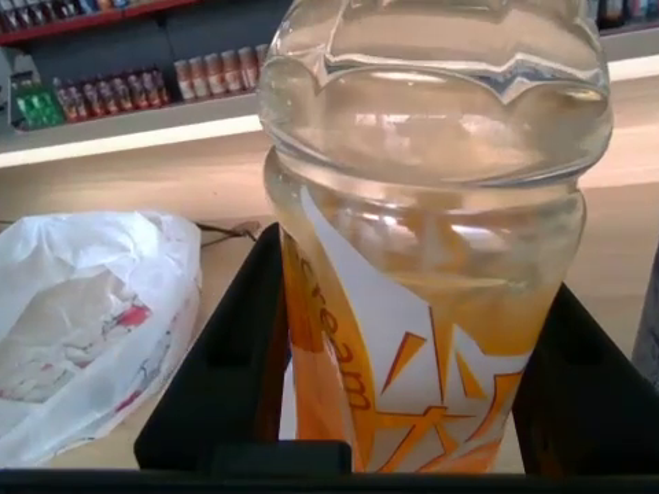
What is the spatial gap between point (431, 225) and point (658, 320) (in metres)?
0.214

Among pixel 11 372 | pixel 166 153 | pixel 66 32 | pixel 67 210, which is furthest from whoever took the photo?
pixel 66 32

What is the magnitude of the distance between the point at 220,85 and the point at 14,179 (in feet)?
4.040

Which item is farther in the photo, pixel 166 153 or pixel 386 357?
pixel 166 153

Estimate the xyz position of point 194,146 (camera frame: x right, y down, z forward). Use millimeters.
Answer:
(-192, -145, 657)

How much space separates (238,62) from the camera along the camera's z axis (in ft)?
6.003

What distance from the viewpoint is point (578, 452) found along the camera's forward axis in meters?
0.066

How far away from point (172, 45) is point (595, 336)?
2141 millimetres

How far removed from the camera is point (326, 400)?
100mm

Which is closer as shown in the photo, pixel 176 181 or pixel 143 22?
pixel 176 181

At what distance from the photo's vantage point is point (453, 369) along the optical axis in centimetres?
8.2

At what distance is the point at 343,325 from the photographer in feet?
0.270

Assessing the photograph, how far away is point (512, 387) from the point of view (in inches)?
3.38

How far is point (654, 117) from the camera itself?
0.479 metres

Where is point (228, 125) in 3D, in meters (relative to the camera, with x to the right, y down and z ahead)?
(-0.112, -0.136, 0.511)

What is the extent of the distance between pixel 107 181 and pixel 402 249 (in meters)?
0.753

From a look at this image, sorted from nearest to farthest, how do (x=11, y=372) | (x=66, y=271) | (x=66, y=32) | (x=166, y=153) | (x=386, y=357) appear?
(x=386, y=357) < (x=11, y=372) < (x=66, y=271) < (x=166, y=153) < (x=66, y=32)

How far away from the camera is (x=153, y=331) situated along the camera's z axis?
1.397 feet

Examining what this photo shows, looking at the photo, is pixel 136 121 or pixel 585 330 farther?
pixel 136 121

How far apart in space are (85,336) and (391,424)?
1.677 feet

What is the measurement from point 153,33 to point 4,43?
51.5 cm

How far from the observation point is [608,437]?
0.064 m

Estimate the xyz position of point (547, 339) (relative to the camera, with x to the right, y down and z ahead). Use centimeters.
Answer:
(4.3, 1.8, 8.6)
